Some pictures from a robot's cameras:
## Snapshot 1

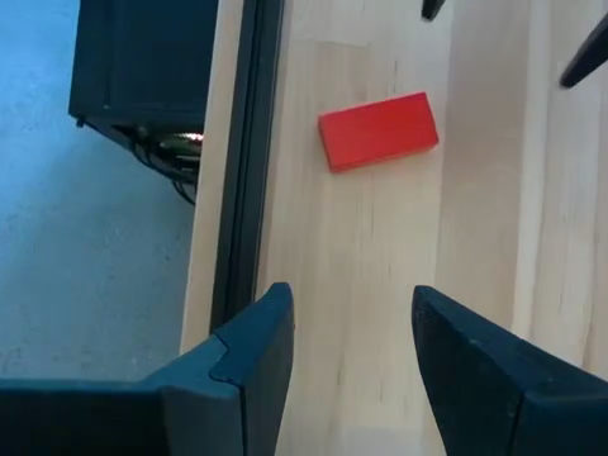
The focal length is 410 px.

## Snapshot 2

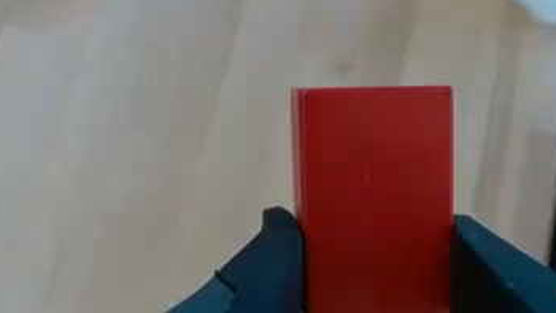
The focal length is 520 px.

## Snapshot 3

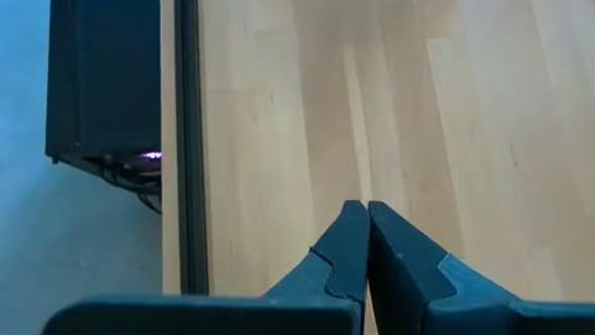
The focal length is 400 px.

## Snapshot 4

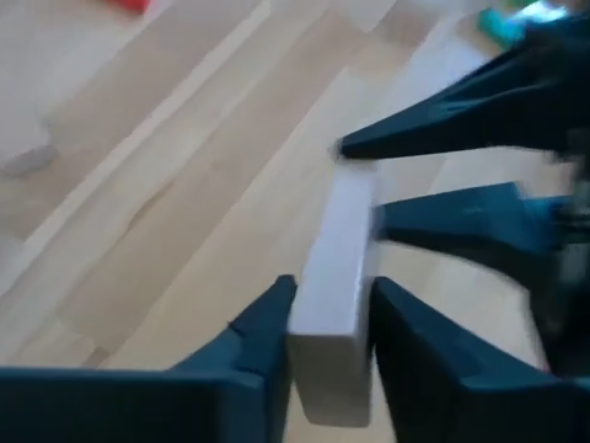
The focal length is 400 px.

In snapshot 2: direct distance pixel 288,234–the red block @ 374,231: 17 millimetres
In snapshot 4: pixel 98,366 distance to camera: 270 millimetres
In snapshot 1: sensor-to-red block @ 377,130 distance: 220 millimetres
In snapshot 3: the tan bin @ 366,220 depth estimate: 89 millimetres
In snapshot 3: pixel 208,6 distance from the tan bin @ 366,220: 393 millimetres
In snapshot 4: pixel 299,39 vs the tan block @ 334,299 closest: the tan block @ 334,299
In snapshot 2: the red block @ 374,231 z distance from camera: 96 millimetres
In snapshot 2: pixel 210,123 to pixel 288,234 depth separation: 283 millimetres
